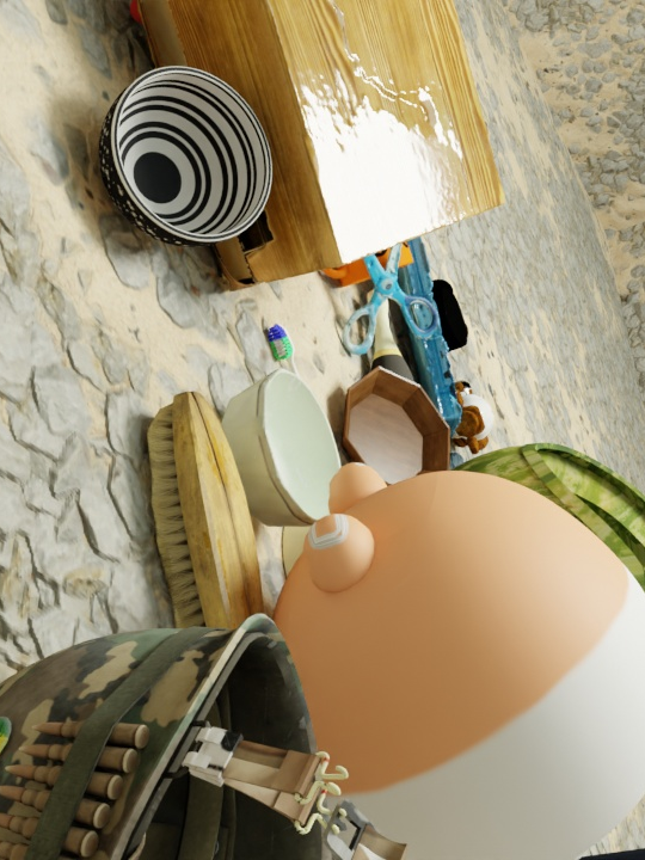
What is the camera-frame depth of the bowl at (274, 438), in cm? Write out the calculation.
Edge pixels: (261, 379), (311, 524)
True size across the view ≈ 11.1 cm
Apparent size = √((311 - 261)² + (524 - 379)²) = 153 px
Focal length ≈ 1100 px
Depth = focal length × true size / apparent size = 1100 × 11.1 / 153 = 79.8 cm
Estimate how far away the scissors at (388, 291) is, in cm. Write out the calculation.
Edge pixels: (367, 255), (367, 353)
True size across the view ≈ 9.8 cm
Apparent size = 353 - 255 = 98 px
Depth = focal length × true size / apparent size = 1100 × 9.8 / 98 = 110.0 cm
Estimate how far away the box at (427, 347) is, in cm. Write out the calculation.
Edge pixels: (406, 242), (451, 429)
True size across the view ≈ 21.5 cm
Apparent size = √((451 - 406)² + (429 - 242)²) = 192 px
Depth = focal length × true size / apparent size = 1100 × 21.5 / 192 = 123.2 cm
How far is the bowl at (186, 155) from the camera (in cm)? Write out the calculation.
Edge pixels: (186, 66), (186, 245)
True size across the view ≈ 12.5 cm
Apparent size = 245 - 66 = 179 px
Depth = focal length × true size / apparent size = 1100 × 12.5 / 179 = 76.8 cm
